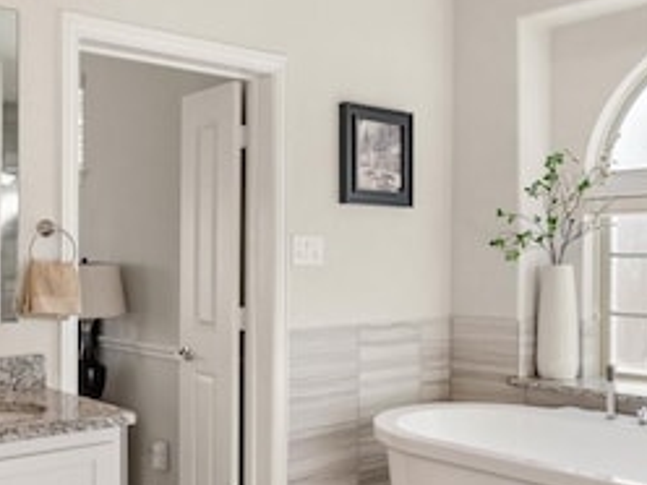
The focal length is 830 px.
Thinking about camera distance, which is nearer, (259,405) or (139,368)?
(259,405)

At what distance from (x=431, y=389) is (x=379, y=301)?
55 centimetres

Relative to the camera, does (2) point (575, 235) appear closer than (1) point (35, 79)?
No

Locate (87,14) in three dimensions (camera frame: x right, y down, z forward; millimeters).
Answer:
(-766, -735, 2637)

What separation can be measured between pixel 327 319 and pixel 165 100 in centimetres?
127

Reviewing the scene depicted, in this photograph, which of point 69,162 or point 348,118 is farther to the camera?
point 348,118

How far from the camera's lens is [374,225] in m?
3.59

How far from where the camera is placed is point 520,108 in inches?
147

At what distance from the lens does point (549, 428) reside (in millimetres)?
3245

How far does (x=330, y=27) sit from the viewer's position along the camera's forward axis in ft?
11.3

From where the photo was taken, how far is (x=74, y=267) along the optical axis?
2517mm

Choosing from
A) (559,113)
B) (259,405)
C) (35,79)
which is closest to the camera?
(35,79)

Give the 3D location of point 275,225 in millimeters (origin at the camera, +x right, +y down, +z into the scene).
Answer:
(-195, -64, 3212)

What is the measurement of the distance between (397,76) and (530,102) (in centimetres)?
60

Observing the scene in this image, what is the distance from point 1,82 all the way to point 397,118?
69.8 inches

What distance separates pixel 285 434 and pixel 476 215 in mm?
1359

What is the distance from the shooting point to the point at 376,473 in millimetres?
3579

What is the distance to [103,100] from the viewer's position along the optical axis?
4.13m

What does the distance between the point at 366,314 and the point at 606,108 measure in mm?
1359

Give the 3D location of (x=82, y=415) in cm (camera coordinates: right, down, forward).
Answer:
(-62, 44, 205)

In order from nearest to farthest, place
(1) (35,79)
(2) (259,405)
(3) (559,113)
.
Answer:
(1) (35,79) → (2) (259,405) → (3) (559,113)

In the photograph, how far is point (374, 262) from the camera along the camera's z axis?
358cm

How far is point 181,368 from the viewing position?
142 inches
